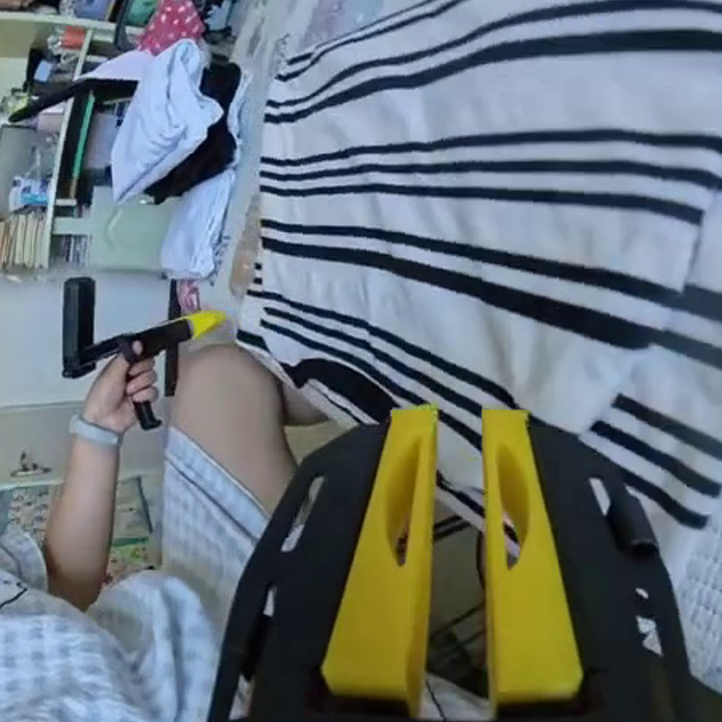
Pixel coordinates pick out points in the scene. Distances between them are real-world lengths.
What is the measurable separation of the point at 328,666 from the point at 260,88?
85.0 centimetres

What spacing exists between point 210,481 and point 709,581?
542 millimetres

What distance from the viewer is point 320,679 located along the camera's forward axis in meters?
0.057

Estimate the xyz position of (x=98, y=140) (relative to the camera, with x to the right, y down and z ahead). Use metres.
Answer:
(-1.537, -1.277, 2.247)

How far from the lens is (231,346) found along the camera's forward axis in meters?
0.701

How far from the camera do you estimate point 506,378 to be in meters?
0.273

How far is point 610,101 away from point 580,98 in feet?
0.074

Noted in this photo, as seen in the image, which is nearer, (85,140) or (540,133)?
(540,133)

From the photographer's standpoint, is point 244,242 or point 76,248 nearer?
point 244,242

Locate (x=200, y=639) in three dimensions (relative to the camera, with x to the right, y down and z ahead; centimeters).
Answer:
(-15.4, 23.9, 34.4)

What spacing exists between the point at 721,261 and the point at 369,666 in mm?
231

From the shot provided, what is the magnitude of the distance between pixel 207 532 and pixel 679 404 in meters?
0.513

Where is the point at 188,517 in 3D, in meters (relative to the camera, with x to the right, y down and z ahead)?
(-0.226, 0.190, 0.534)

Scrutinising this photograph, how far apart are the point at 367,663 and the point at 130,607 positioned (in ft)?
1.442

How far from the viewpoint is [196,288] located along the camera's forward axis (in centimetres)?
88.0

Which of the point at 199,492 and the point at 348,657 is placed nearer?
the point at 348,657

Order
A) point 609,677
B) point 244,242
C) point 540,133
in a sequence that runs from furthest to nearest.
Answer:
point 244,242
point 540,133
point 609,677

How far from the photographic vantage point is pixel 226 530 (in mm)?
503

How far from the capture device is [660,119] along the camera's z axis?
0.195m

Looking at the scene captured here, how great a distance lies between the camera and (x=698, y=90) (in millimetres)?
175

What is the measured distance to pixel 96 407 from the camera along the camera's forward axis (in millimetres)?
553

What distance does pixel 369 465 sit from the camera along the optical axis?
9.8 cm

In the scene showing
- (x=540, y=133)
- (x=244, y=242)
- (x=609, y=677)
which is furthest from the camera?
(x=244, y=242)
